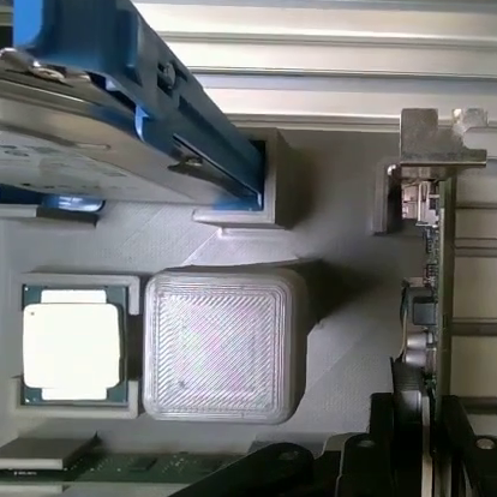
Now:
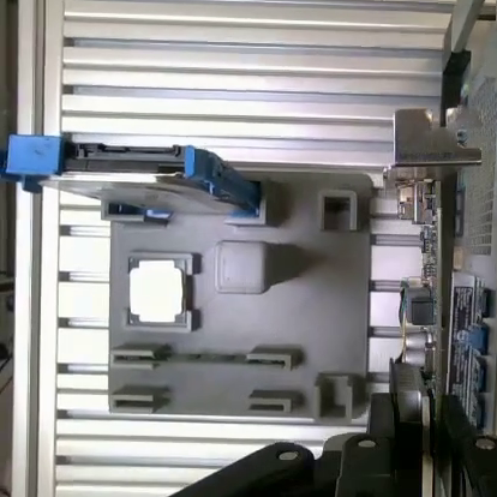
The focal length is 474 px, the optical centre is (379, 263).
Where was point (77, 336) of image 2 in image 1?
out of view
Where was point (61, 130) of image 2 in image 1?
out of view
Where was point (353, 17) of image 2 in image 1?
out of view
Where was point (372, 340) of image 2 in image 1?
hidden
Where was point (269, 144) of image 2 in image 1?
[279, 84]
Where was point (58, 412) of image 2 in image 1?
out of view
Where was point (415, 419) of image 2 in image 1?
on the gripper
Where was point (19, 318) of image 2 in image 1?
out of view
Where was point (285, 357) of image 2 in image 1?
hidden
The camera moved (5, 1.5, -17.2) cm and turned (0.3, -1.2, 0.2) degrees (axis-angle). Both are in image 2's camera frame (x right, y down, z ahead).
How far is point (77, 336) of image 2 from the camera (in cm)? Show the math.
In image 1: out of view, so can't triangulate
Depth by eye ≈ 40.3 cm
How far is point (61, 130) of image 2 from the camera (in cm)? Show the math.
In image 1: out of view, so can't triangulate
Depth by eye ≈ 40.2 cm
